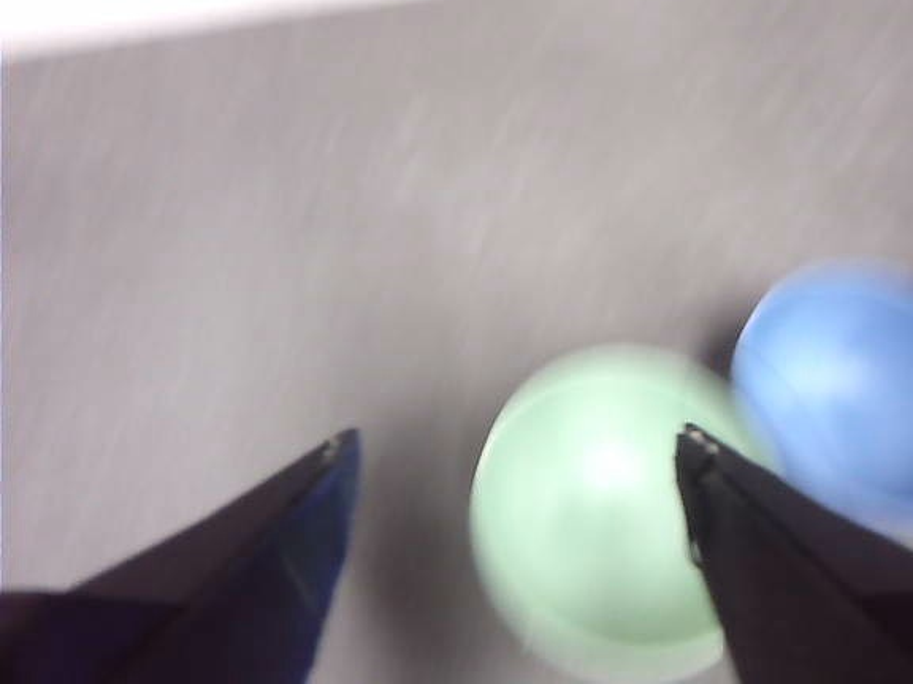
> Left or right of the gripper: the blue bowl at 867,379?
Right
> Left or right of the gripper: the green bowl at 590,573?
Right
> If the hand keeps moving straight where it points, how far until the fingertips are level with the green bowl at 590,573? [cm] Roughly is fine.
21 centimetres
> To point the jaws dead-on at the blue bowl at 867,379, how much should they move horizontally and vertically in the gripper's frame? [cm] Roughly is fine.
Right: 22 centimetres, then down: 13 centimetres
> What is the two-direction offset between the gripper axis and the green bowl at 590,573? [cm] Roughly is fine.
Right: 4 centimetres, then down: 21 centimetres
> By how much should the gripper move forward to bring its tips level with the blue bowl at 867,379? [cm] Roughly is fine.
30 centimetres
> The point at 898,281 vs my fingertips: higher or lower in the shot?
Higher
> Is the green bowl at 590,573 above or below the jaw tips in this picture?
Below
